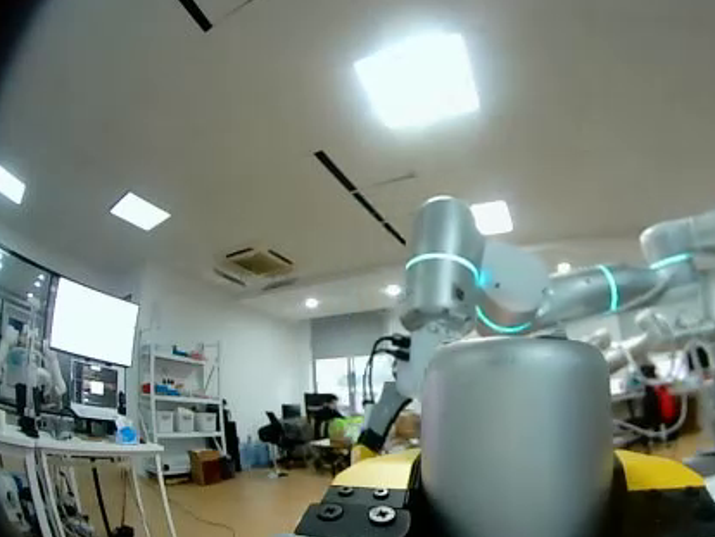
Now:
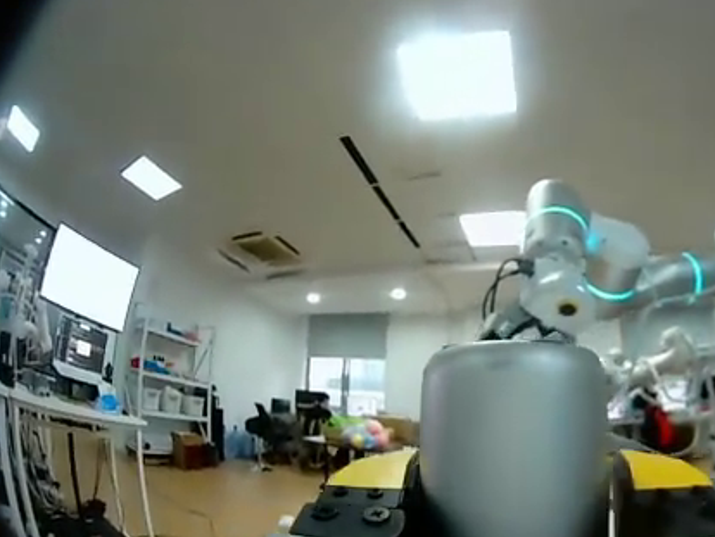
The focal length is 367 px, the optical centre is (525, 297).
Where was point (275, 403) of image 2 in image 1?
[285, 409]
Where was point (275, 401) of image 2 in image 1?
[285, 407]
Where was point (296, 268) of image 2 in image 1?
[291, 277]
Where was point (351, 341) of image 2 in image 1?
[353, 340]
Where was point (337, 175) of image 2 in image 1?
[317, 187]
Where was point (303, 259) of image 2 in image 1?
[296, 268]
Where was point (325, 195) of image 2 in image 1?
[309, 207]
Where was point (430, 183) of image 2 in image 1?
[409, 184]
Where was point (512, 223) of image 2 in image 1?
[495, 213]
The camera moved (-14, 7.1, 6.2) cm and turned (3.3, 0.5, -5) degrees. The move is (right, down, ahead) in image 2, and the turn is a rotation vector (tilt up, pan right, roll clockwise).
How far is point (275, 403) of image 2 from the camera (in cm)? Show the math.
Match in image 1: (285, 409)
Lens distortion: too large to triangulate
Depth by eye ≈ 428.9 cm
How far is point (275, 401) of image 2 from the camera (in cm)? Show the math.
Match in image 1: (285, 407)
Lens distortion: too large to triangulate
Depth by eye ≈ 429.9 cm
